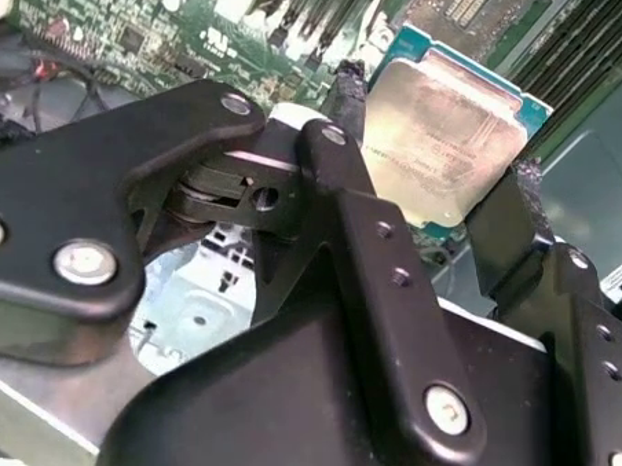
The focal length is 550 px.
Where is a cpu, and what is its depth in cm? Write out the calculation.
Location: (446, 134)
Edge pixels: (366, 96), (500, 176)
Span in pixels = √((500 - 366)² + (176 - 96)²) = 156 px
Physical span ≈ 4.3 cm
Depth = focal length · physical span / span in pixels = 550 · 4.3 / 156 = 15.2 cm
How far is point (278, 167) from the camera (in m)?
0.10
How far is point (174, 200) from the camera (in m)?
0.10
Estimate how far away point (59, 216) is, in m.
0.06
